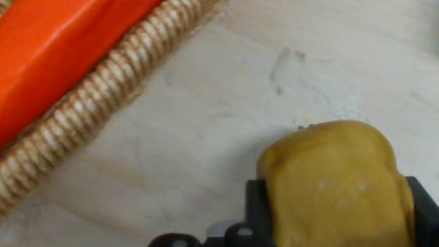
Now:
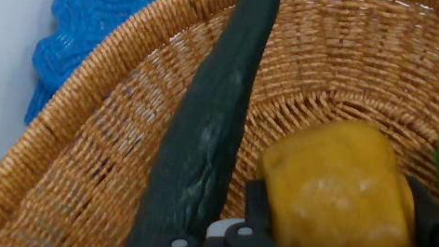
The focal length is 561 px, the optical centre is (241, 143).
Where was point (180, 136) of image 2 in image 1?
out of view
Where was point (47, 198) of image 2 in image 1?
out of view
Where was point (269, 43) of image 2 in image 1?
out of view
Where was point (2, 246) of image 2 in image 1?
out of view
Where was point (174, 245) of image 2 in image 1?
on the gripper
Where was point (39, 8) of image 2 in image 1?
out of view
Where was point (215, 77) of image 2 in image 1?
out of view
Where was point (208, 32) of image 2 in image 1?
out of view
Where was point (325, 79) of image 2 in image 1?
out of view
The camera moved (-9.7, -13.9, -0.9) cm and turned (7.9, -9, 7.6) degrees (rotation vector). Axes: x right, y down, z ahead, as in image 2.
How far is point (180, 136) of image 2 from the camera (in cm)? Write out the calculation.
Match in image 1: out of view, so can't triangulate
Depth ≈ 24.2 cm
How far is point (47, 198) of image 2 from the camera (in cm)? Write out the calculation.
Match in image 1: out of view, so can't triangulate
Depth ≈ 29.1 cm
